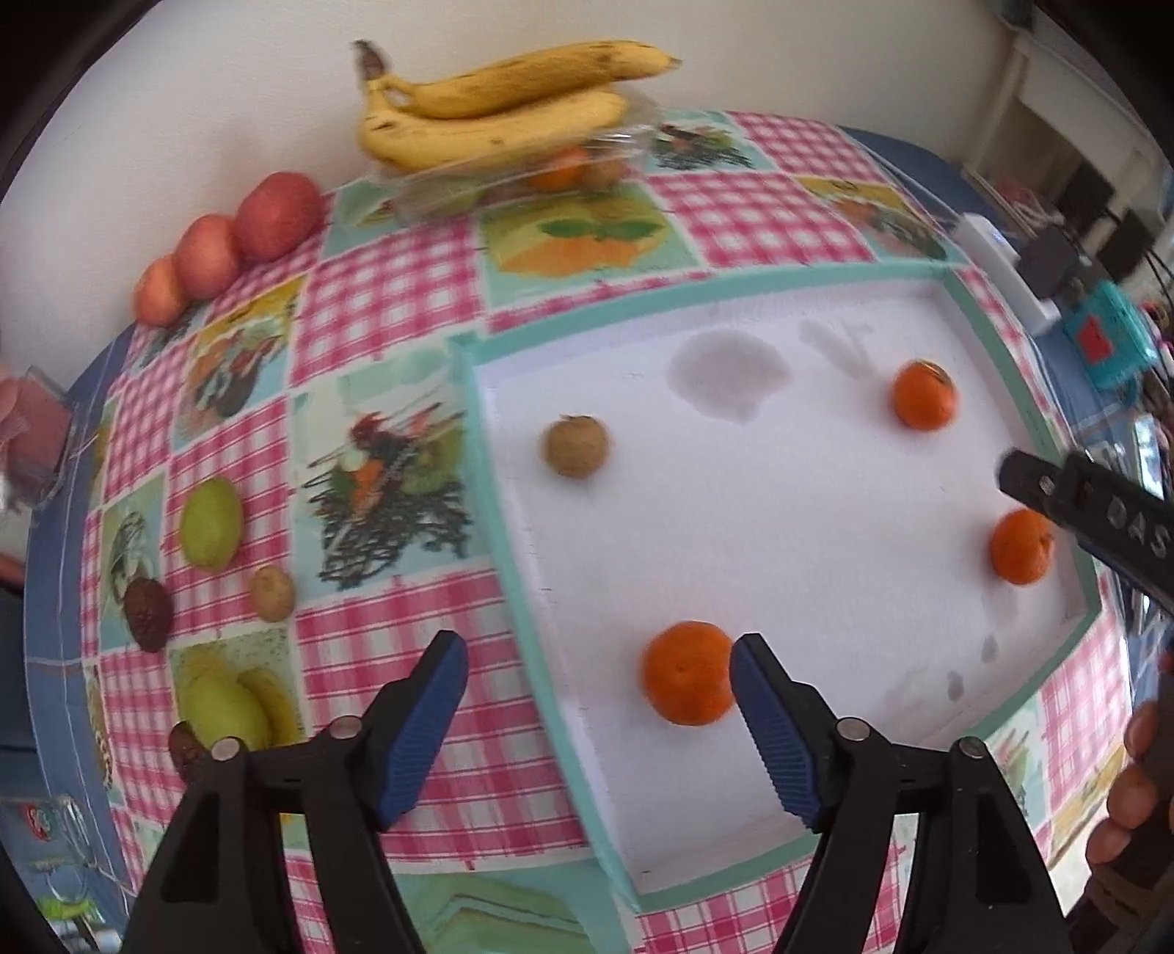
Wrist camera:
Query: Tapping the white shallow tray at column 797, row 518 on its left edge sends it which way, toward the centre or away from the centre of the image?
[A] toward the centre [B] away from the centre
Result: [B]
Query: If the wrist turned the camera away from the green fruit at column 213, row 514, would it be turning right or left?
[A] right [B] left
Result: [A]
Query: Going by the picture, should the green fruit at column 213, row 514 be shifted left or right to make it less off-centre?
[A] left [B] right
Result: [B]
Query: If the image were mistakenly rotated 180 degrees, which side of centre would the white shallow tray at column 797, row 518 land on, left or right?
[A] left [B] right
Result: [A]
